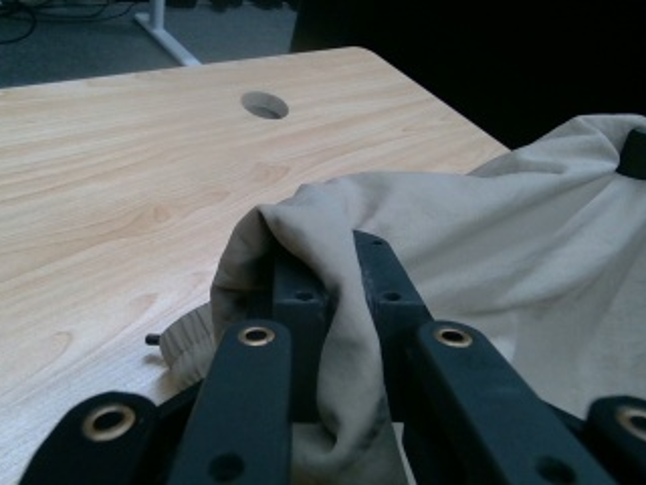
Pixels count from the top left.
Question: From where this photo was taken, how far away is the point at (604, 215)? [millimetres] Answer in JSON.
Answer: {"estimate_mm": 195}

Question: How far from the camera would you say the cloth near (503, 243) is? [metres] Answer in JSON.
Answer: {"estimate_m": 0.174}

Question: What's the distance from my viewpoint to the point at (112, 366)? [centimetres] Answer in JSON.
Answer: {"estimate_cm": 22.2}

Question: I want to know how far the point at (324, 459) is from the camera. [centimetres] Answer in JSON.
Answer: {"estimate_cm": 7.8}

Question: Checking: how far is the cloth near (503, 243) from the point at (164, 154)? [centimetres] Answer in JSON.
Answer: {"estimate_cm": 27.1}

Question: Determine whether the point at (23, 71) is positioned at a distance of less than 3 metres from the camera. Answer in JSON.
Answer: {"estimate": true}

